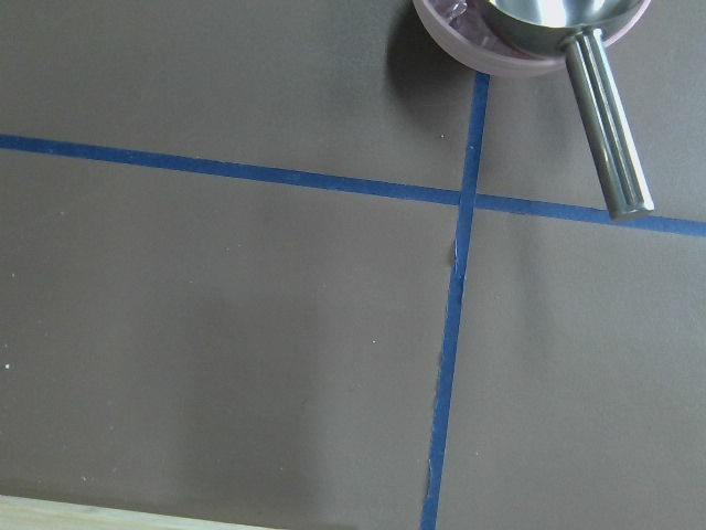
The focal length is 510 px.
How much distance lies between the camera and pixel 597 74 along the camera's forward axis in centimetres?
24.8

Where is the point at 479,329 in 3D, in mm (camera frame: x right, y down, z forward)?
(85, 45, 346)

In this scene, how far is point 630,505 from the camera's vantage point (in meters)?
0.34

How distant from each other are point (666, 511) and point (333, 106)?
0.35m

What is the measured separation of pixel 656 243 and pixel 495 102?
0.15 m

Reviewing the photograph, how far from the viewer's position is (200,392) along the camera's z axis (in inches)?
13.54

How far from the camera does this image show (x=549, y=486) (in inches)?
13.44

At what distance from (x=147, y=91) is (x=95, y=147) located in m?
0.05

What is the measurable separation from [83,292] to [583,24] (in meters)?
0.34

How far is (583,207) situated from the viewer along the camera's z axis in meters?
0.35

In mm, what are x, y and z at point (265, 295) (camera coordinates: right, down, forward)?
(-61, 22, 347)

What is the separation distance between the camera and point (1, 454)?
13.46 inches

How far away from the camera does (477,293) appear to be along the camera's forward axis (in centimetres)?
34.7

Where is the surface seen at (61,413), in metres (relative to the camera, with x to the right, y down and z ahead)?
(-0.198, 0.101, 0.343)

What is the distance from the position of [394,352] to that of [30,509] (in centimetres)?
25.6

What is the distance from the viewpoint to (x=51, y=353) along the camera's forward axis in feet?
1.13

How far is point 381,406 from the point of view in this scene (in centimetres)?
34.3

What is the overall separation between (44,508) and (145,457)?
0.07 metres
